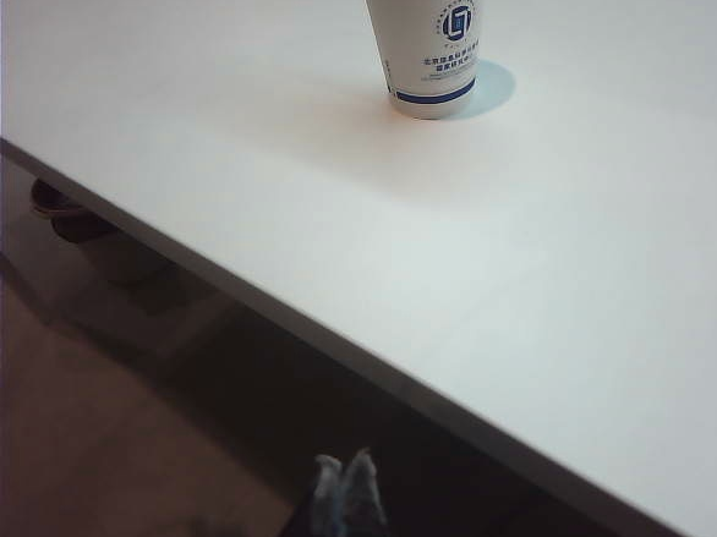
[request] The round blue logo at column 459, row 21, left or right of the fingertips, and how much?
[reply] Best guess: 3.6 cm right.
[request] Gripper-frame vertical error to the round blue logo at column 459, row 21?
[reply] It's 3.0 cm up in the gripper's frame.
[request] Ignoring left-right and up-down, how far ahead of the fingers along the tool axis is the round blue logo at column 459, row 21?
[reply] Roughly 25.5 cm ahead of the tips.
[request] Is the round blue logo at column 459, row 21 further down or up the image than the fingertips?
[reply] The round blue logo at column 459, row 21 is further up in the image.
